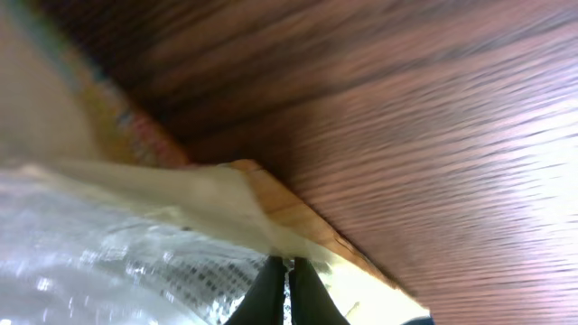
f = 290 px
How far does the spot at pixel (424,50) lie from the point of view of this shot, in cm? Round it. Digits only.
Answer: 7
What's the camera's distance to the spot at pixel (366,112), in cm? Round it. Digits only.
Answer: 8
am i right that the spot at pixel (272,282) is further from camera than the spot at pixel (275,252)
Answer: Nope.
